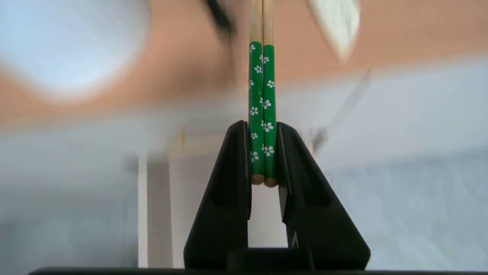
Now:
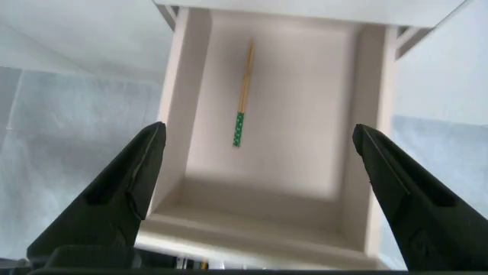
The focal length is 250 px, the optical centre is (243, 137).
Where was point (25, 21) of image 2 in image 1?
[11, 202]
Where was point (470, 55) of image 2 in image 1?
[367, 141]
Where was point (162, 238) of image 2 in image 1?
out of view
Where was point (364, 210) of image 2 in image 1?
out of view
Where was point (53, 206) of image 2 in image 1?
out of view
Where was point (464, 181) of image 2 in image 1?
[427, 207]
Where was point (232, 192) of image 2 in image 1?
out of view
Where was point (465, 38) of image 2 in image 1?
[356, 137]
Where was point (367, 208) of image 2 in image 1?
out of view
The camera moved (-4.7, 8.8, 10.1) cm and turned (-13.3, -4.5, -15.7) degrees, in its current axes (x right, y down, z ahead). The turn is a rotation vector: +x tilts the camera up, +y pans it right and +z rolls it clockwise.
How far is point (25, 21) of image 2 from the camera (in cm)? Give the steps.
Match in image 1: (11, 202)
Lens distortion: small
Corrected for the turn = (11, 202) rotated by (13.3, 4.5, 15.7) degrees = (45, 84)
Shift in y = 84 - 21 = 63 px
Pixels from centre = 84 - 137 = -53 px
Depth = (focal length · move down - pixels from centre · move ahead) / shift = (250 · 8.8 - (-53) · 10.1) / 63 = (2200 - (-535.3)) / 63 = 2735.3 / 63 = 43.4 cm
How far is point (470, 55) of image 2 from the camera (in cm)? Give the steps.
Match in image 1: (367, 141)
Lens distortion: small
Corrected for the turn = (367, 141) rotated by (13.3, 4.5, 15.7) degrees = (395, 120)
Shift in x = 395 - 470 = -75 px
Pixels from centre = 395 - 243 = 152 px
Depth = (focal length · move right - pixels from centre · move ahead) / shift = (250 · (-4.7) - 152 · 10.1) / (-75) = (-1175 - 1535.2) / (-75) = -2710.2 / (-75) = 36.1 cm
